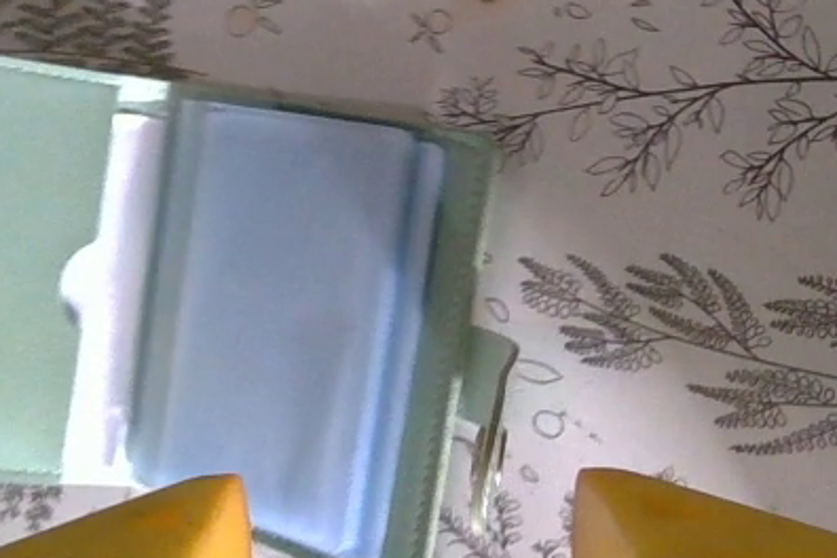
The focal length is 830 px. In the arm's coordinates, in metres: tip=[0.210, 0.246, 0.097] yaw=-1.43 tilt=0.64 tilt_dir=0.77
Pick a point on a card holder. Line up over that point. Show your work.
Card holder: at (49, 206)
Going straight down, the gripper lands at: (572, 394)
Error right in the image ≈ -0.118 m
Error up in the image ≈ 0.043 m
Image right, in the arm's axes = (cos(yaw), sin(yaw)) = (cos(-1.43), sin(-1.43)) = (0.140, -0.990)
Image up, in the arm's axes = (-sin(yaw), cos(yaw)) = (0.990, 0.140)
Move = error right · image right + error up · image up = -0.118 · (0.140, -0.990) + 0.043 · (0.990, 0.140) = (0.026, 0.123) m
New position = tip + move = (0.210, 0.246) + (0.026, 0.123) = (0.236, 0.369) m
Distance to move = √(0.026² + 0.123²) = 0.126 m
Lined up to begin with (within 0.02 m)? 0.126 ≥ 0.02, so no
